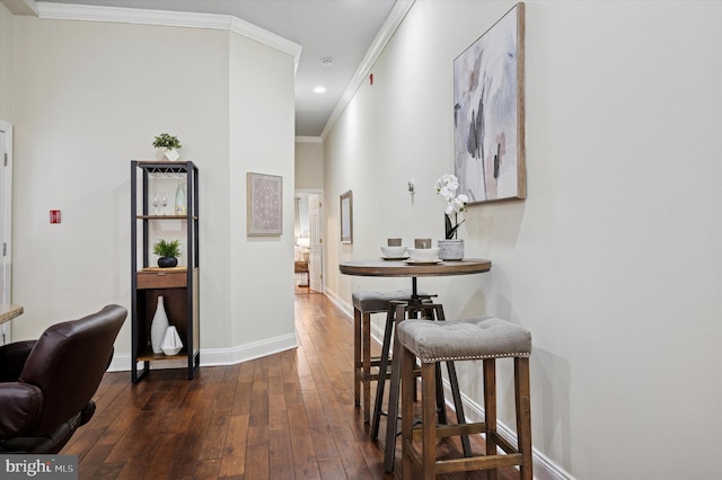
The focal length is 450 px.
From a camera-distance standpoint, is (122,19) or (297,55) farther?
(297,55)

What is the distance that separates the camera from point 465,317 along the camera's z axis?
8.92 ft

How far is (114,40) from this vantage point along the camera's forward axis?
12.7ft

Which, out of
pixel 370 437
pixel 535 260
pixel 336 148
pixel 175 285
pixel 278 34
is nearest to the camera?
pixel 535 260

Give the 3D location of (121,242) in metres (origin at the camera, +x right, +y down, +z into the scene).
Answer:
(-2.06, 0.02, 3.86)

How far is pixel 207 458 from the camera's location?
7.34 ft

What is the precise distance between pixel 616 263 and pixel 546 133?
0.66 metres

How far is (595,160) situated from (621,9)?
504 millimetres

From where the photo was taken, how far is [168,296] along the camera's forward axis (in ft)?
12.8

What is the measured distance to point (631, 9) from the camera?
1470 mm

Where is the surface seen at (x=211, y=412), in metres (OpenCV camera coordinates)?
(-0.95, 1.10, 2.85)

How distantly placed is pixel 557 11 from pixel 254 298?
336cm

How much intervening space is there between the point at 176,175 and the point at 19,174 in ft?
4.00

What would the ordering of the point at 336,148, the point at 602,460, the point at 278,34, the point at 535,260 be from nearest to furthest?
1. the point at 602,460
2. the point at 535,260
3. the point at 278,34
4. the point at 336,148

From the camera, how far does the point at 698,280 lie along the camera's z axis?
125 cm

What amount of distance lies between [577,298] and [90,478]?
225 centimetres

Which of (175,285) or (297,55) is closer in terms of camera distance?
(175,285)

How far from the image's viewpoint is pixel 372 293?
111 inches

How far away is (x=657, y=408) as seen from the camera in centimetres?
140

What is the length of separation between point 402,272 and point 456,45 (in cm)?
165

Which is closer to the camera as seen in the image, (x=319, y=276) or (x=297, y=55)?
(x=297, y=55)

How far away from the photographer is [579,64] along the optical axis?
5.65ft

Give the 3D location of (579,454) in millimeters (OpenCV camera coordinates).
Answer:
(843, 830, 1732)
